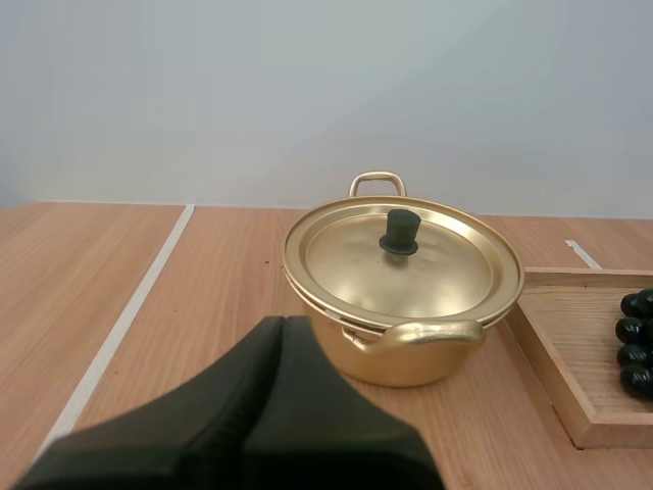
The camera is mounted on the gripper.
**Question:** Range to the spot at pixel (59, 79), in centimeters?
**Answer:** Approx. 40.6 centimeters.

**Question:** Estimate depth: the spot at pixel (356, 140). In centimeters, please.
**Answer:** Approx. 44.9 centimeters.

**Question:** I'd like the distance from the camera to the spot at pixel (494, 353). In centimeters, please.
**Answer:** Approx. 30.6 centimeters.

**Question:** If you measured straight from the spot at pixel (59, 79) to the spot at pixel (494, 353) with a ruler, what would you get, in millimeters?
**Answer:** Approx. 492 millimeters.

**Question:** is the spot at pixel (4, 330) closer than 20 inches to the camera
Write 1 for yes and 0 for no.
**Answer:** 1

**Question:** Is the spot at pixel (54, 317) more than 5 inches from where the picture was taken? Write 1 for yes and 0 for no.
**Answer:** 1

